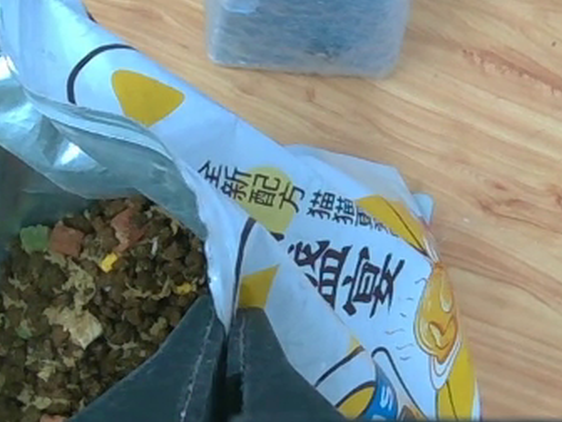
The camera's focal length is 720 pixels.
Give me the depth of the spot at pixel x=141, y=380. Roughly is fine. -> 99 mm
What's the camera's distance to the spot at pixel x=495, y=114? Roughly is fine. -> 442 mm
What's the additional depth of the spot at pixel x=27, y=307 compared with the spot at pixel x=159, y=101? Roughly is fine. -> 119 mm
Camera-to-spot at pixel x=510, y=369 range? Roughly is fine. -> 418 mm
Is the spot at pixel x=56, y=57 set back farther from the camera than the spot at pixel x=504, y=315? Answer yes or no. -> No
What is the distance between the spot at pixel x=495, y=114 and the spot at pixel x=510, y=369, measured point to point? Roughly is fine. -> 152 mm
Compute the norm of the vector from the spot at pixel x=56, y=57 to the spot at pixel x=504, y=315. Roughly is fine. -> 328 mm
